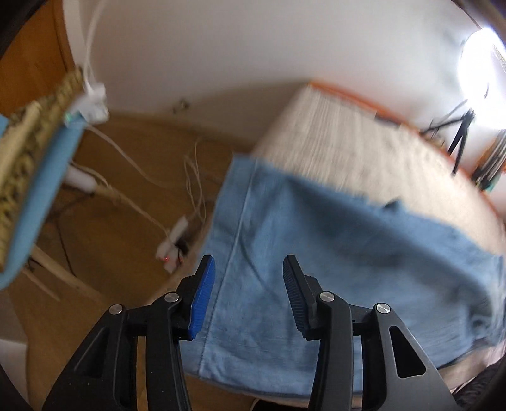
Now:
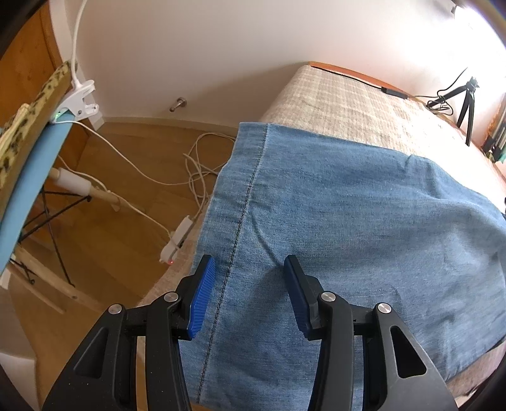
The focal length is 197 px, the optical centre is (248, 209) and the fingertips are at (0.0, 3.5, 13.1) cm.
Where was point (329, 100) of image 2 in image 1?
[321, 131]
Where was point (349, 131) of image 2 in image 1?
[333, 165]
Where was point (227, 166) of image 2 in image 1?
[222, 200]
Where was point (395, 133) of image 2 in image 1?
[376, 171]
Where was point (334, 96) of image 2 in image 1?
[326, 128]
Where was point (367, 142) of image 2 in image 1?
[346, 180]
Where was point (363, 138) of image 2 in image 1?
[344, 173]
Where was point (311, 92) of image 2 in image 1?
[306, 122]
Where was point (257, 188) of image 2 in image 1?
[246, 219]
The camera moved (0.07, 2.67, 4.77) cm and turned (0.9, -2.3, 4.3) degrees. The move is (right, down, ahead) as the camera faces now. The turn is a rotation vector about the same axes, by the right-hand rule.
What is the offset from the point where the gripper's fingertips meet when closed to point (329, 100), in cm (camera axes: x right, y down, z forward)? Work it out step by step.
In image 1: (321, 131)
Lens distortion: too large to triangulate
Depth ≈ 23.4 cm
Right of the camera ≈ 11.7 cm
Down from the camera ≈ -15.8 cm
From the fingertips = (right, down, depth) - fingertips = (11.7, -15.8, 23.4) - (0.0, 3.5, 13.1) = (11.7, -19.3, 10.3) cm
Between the fingers? no
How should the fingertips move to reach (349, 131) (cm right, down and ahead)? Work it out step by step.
In image 1: (333, 165)
Lens distortion: too large to triangulate
Depth ≈ 19.3 cm
Right of the camera ≈ 11.7 cm
Down from the camera ≈ -9.1 cm
From the fingertips = (right, down, depth) - fingertips = (11.7, -9.1, 19.3) - (0.0, 3.5, 13.1) = (11.7, -12.6, 6.2) cm
Between the fingers? no
